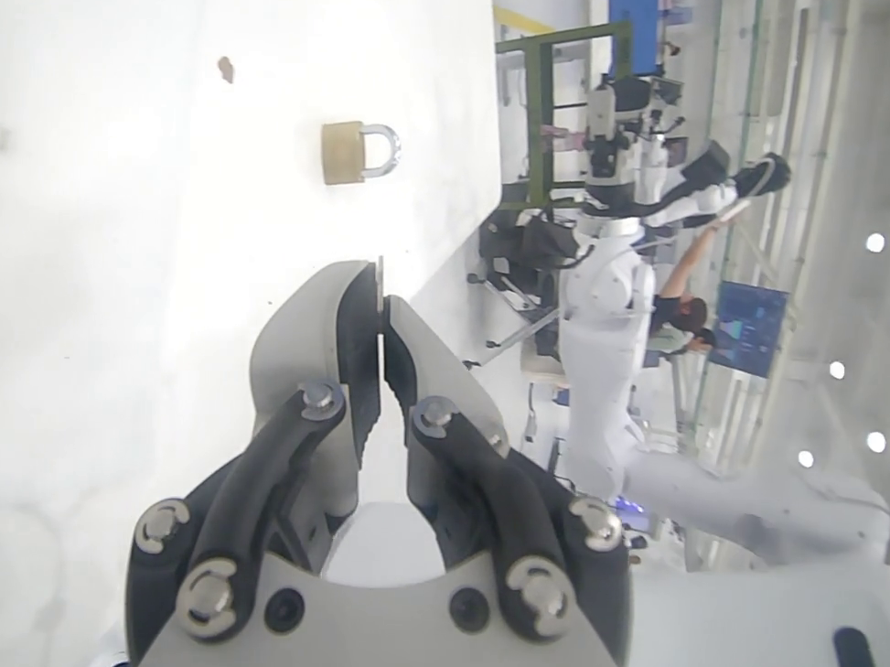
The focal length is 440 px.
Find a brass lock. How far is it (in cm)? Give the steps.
Location: (345, 151)
Edge pixels: (359, 122), (363, 181)
Size in the image = √((363 - 359)² + (181 - 122)²) = 59 px
Physical size ≈ 4.3 cm
Distance from the camera = focal length · physical size / size in the image = 440 · 4.3 / 59 = 32.1 cm
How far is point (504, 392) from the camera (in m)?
3.223
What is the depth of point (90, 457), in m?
0.197
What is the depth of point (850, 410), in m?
3.889
